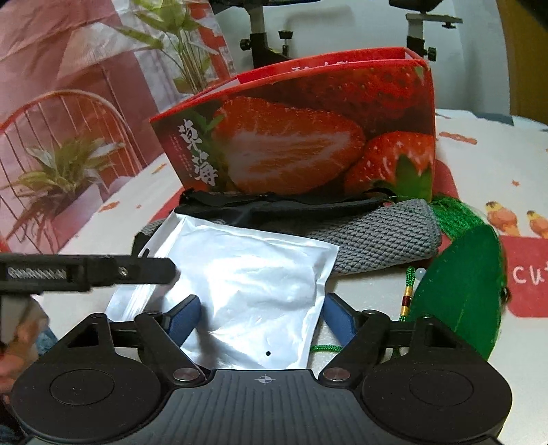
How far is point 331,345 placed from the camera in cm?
12.9

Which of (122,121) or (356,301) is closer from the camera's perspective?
(356,301)

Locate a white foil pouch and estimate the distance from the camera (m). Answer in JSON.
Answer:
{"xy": [247, 274], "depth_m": 0.150}

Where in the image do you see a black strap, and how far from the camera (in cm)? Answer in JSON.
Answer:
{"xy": [274, 206], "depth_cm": 20.7}

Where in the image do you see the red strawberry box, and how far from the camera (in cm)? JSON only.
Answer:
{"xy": [309, 137], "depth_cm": 20.8}

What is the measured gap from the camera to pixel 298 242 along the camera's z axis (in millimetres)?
158

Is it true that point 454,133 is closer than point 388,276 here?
No

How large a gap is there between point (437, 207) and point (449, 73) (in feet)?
3.569

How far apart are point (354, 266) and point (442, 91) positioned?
46.29 inches

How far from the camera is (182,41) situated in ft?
1.913

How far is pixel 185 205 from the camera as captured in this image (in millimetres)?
287

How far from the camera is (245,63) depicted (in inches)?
36.04

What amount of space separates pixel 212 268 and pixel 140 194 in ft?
1.233

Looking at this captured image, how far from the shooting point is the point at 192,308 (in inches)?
4.92

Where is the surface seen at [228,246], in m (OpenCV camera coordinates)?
(-0.022, 0.004, 0.164)

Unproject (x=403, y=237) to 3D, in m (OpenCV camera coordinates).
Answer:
(0.090, -0.001, 0.147)

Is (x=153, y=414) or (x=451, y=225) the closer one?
(x=153, y=414)

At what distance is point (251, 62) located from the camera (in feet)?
3.039

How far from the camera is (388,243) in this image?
0.152m

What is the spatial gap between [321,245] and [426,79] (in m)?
0.144
